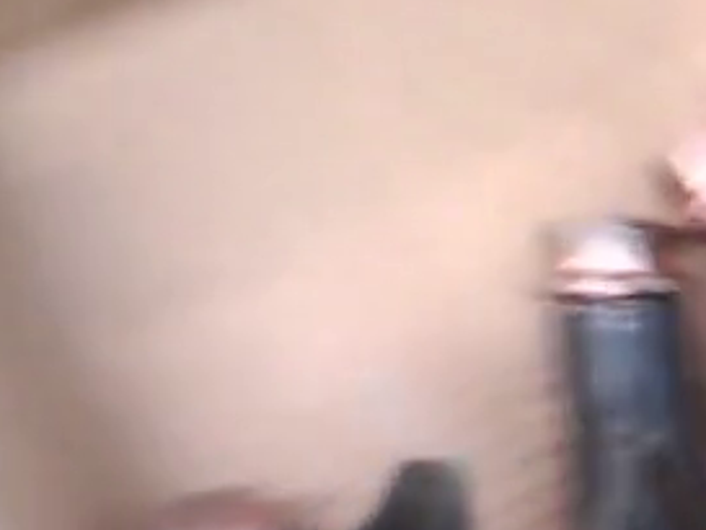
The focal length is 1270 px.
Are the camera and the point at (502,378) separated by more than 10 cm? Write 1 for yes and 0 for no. 1
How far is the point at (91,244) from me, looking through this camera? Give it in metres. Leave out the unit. 0.200
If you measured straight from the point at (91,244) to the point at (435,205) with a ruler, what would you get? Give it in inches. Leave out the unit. 2.0
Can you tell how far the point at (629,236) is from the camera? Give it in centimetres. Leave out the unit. 17.8
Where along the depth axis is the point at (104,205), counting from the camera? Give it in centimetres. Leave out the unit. 20.0
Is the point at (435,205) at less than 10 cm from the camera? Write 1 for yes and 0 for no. 0
